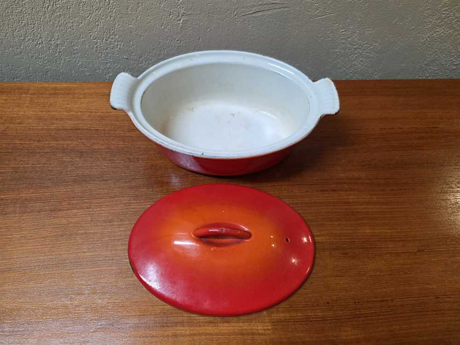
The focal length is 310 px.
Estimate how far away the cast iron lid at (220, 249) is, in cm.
42.8
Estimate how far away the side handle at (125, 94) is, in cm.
45.7
